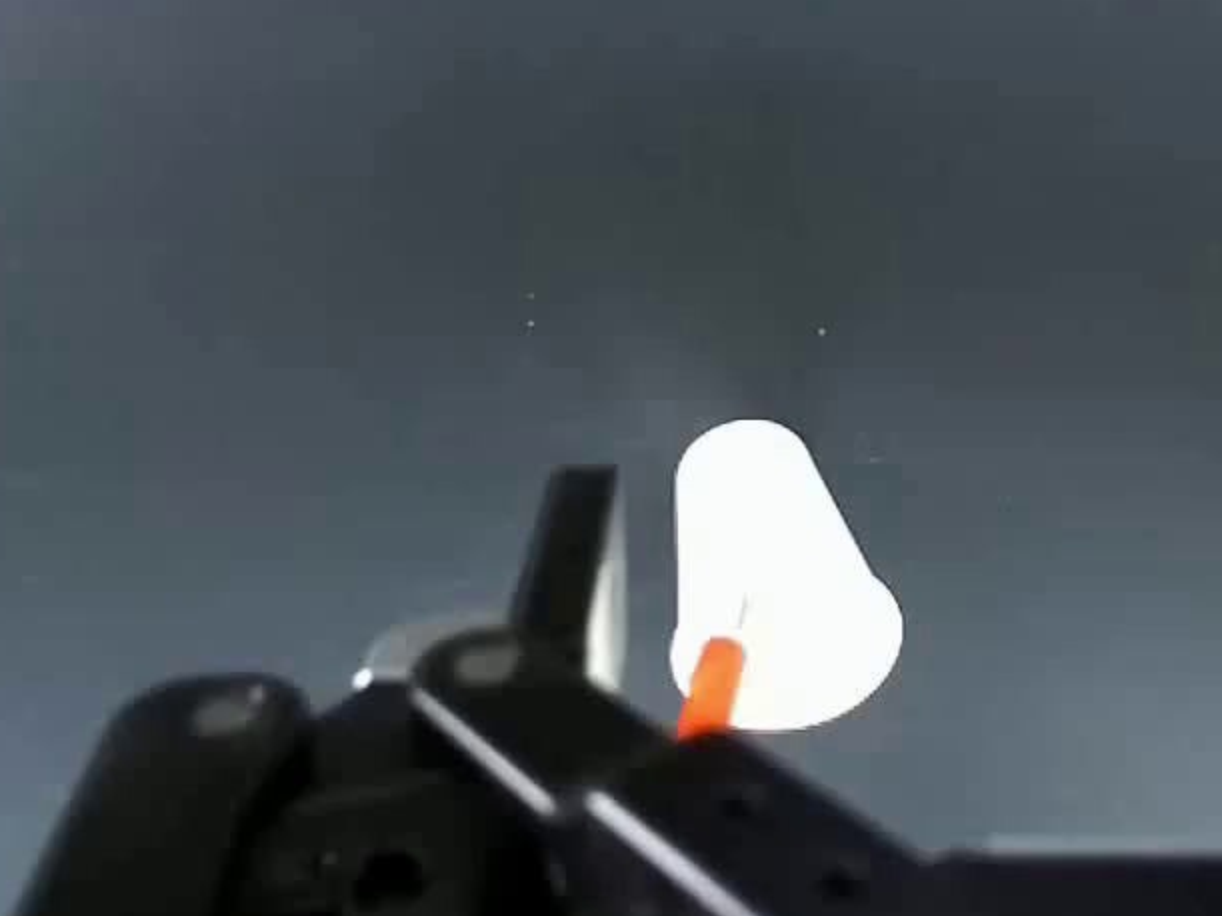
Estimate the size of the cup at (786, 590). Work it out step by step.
Actual size ≈ 12.7 cm
Opposite edges: (786, 429), (786, 731)
Apparent size = 731 − 429 = 302 px
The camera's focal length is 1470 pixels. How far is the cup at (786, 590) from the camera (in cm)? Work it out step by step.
Depth = focal length × actual size / apparent size = 1470 × 12.7 / 302 = 61.8 cm
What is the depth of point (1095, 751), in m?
0.808
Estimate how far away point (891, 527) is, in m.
0.687
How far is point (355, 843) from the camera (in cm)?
11.2
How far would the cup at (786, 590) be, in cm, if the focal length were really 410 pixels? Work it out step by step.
Depth = focal length × actual size / apparent size = 410 × 12.7 / 302 = 17.2 cm
